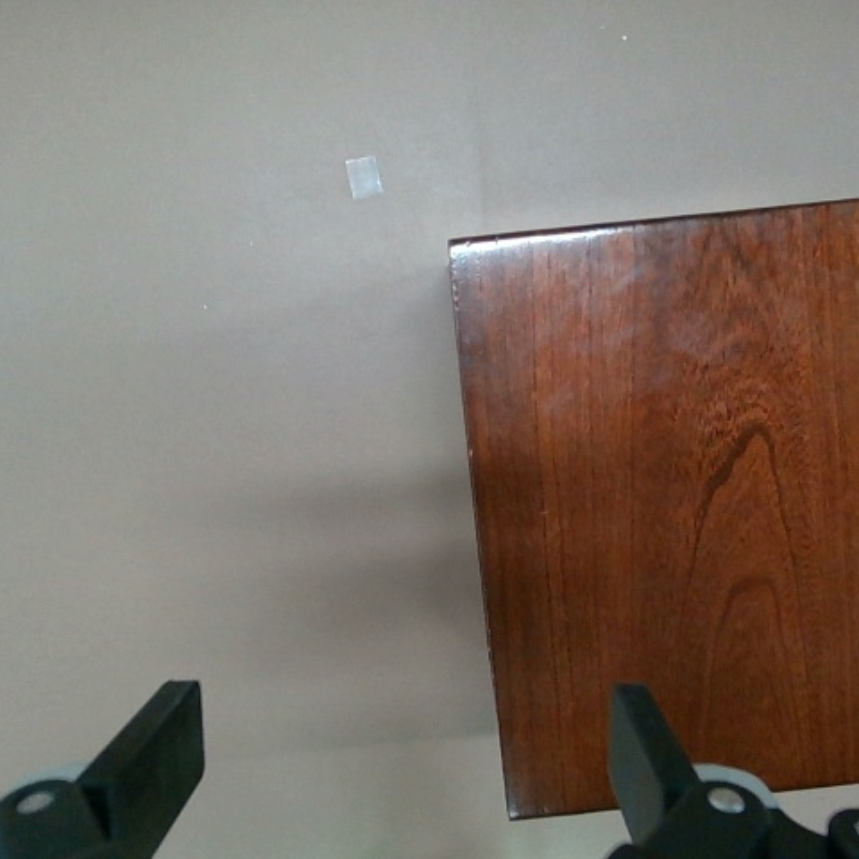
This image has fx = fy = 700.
Prompt: What advance is still needed to bring the fingertips level with the box at 705,493?
Response: 22.2 cm

